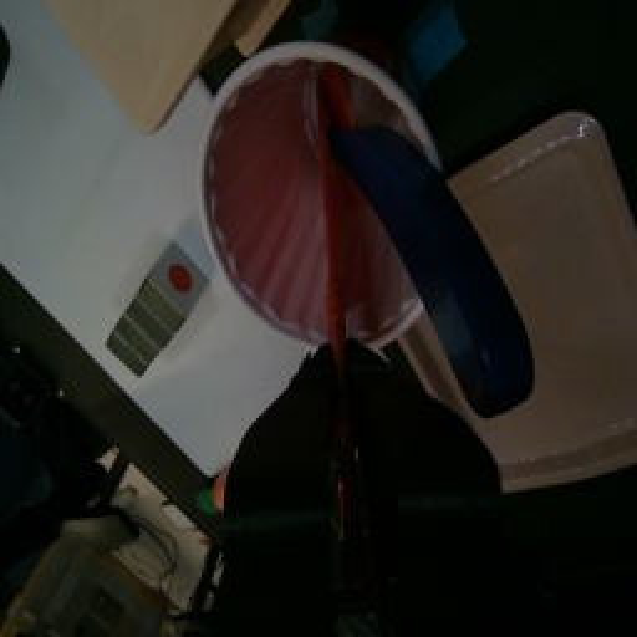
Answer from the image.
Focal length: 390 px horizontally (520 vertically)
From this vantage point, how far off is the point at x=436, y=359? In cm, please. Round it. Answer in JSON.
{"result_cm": 31}
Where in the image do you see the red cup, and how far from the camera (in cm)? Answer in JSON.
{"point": [274, 212], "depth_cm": 21}
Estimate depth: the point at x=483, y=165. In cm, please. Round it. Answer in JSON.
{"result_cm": 23}
